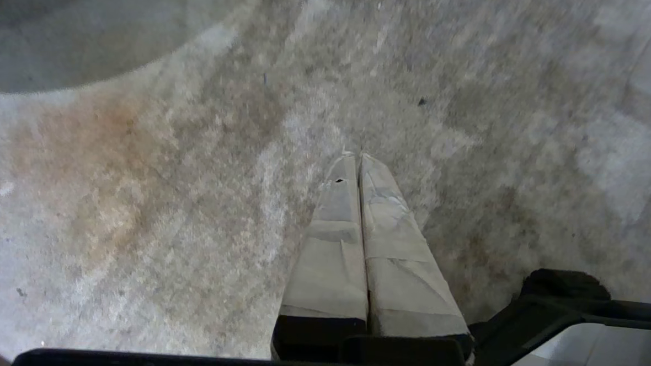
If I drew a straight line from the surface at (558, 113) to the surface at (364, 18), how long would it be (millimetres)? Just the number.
339
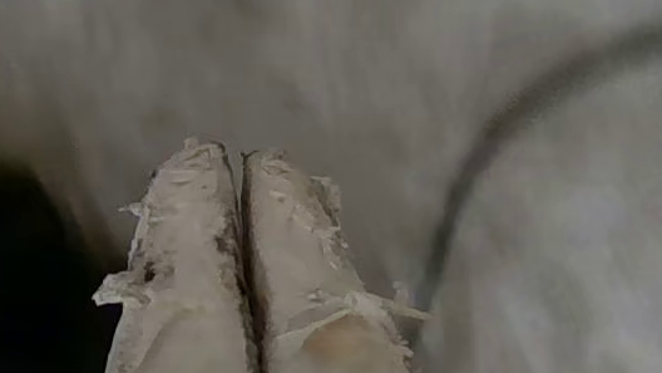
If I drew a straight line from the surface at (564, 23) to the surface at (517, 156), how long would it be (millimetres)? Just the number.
76
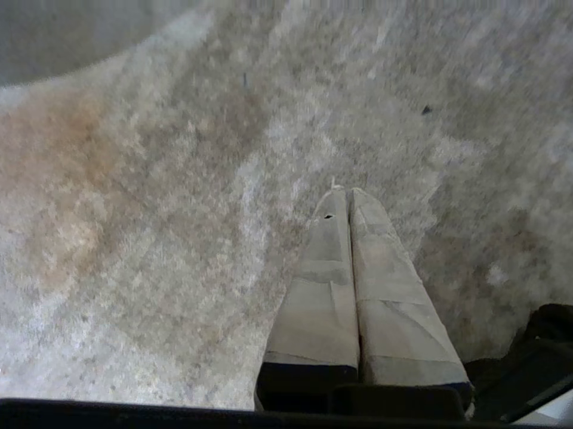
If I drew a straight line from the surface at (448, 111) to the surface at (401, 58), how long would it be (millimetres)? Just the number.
96
